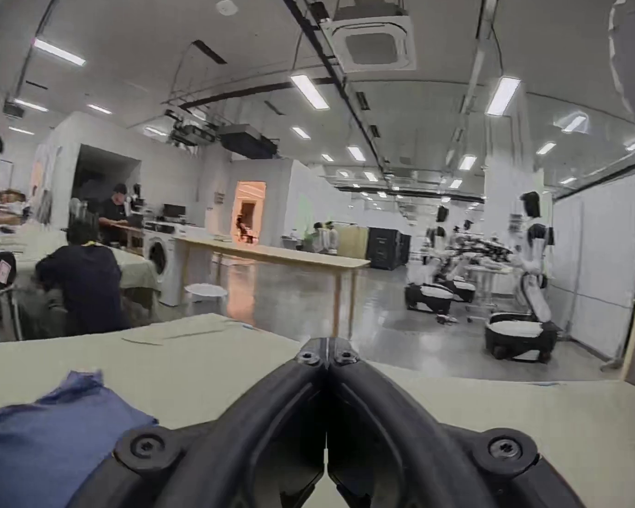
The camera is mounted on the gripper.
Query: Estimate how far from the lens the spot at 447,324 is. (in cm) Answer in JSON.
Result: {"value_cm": 300.3}
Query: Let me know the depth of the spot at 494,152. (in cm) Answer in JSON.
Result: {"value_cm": 468.0}
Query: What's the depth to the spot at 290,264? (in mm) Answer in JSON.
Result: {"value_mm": 1926}
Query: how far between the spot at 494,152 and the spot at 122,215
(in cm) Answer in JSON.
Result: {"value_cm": 728.8}
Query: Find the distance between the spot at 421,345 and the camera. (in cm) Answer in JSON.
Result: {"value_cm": 234.0}
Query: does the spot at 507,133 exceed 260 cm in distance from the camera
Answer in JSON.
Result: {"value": true}
